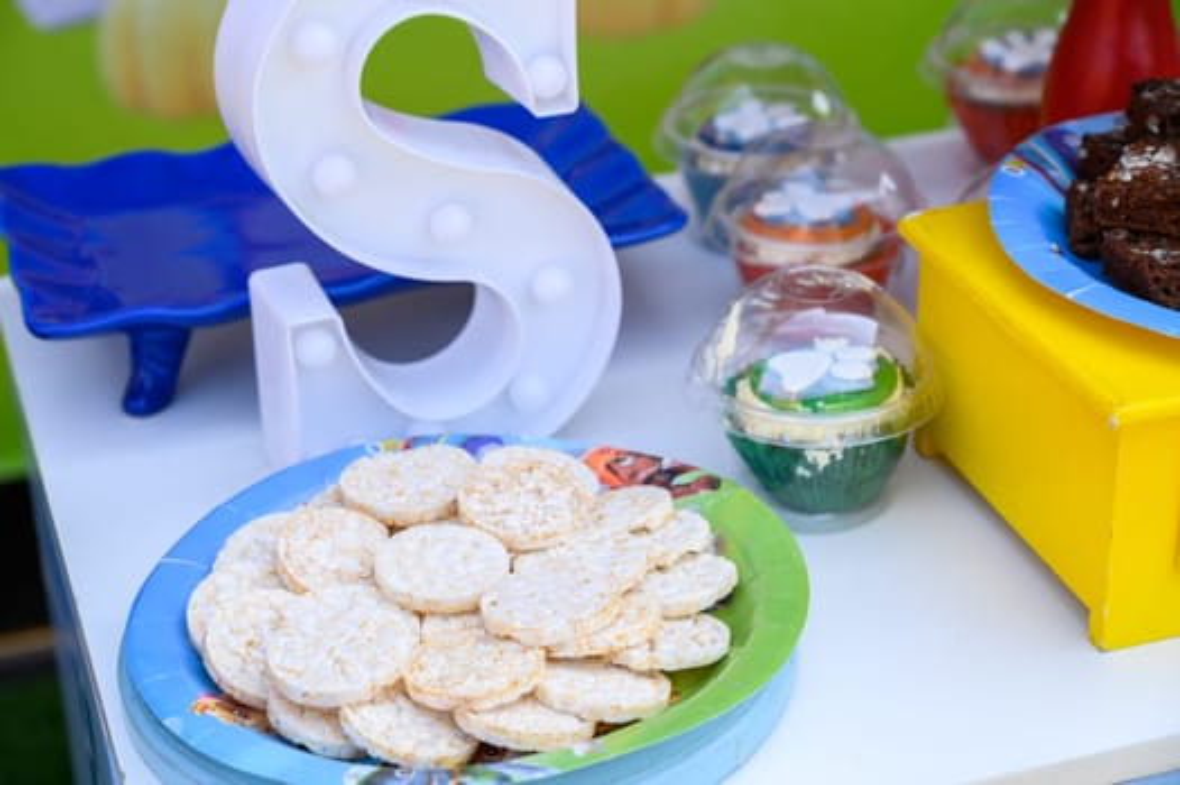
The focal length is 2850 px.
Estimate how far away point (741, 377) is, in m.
1.041
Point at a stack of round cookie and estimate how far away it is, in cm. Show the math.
Position in the image: (461, 606)
Endpoints: (191, 629), (734, 584)
Size in the image = sqrt((734 - 191)^2 + (629 - 584)^2) = 545 px
True size ≈ 17.8 cm
Depth = focal length * true size / size in the image = 2850 * 17.8 / 545 = 93.1 cm
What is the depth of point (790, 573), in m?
0.964
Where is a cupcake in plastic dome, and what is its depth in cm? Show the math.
Position in the image: (817, 391)
Endpoints: (790, 270), (851, 523)
Size in the image = sqrt((851 - 790)^2 + (523 - 270)^2) = 260 px
True size ≈ 9.4 cm
Depth = focal length * true size / size in the image = 2850 * 9.4 / 260 = 103.0 cm
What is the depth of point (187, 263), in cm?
116.8
